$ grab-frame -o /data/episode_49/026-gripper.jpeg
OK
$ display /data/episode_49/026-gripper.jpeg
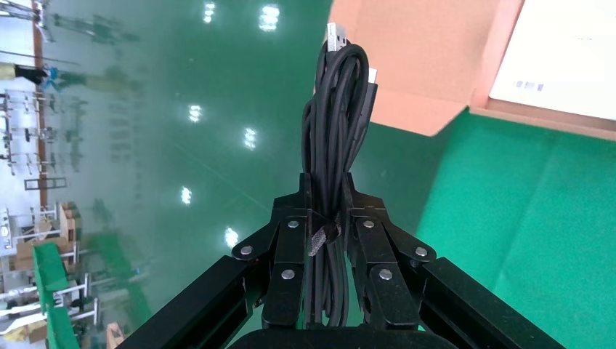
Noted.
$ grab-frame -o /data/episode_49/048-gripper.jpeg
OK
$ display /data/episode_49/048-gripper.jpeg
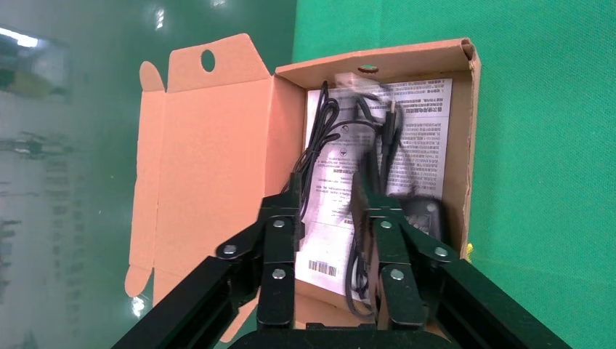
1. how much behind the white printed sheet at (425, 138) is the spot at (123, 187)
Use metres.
Approximately 0.251 m.
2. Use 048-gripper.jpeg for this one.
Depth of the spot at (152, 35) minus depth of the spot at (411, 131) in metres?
Approximately 0.216 m.
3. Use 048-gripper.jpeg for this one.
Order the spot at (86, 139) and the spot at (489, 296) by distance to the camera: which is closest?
The spot at (489, 296).
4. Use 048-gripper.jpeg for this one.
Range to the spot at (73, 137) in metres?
Approximately 0.578 m.
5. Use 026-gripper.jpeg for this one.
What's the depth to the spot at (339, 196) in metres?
Approximately 0.156 m.
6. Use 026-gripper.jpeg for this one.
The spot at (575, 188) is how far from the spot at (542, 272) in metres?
Approximately 0.103 m.
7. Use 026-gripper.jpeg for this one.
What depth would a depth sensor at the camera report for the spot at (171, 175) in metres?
Approximately 0.992 m.
